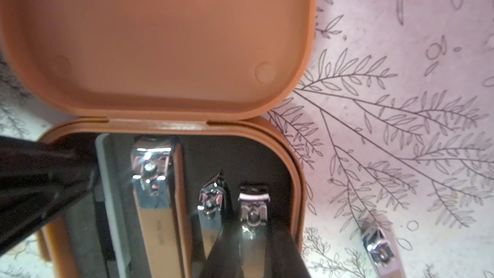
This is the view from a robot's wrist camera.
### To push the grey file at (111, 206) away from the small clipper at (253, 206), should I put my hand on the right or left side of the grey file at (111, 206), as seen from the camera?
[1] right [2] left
1

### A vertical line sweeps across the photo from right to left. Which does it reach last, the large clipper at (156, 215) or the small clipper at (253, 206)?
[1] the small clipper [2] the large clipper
2

